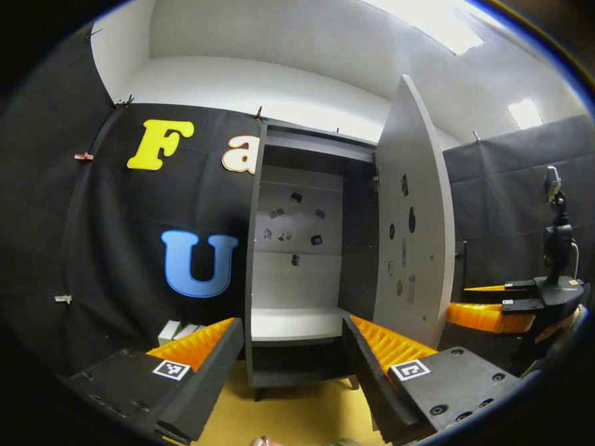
Which is farther away in this picture, the surface at 269,372 or the surface at 361,297?
1. the surface at 361,297 2. the surface at 269,372

1

what depth is the surface at 156,237 at
1. 77.0 centimeters 2. 145.1 centimeters

1

From this vantage point, how far off is the surface at 291,107?
1. 144.4 centimeters 2. 102.7 centimeters 3. 51.9 centimeters 4. 73.0 centimeters

1

Tell me whether the surface at 365,372 is closer to the camera than the surface at 163,211.
1. Yes 2. No

1

From this vantage point, how far off is the surface at 459,131?
1. 57.4 centimeters 2. 213.7 centimeters 3. 29.8 centimeters 4. 110.8 centimeters

2

What's the length of the vector from the surface at 291,107 to the surface at 365,372?
1. 176.4 centimeters 2. 101.3 centimeters

1

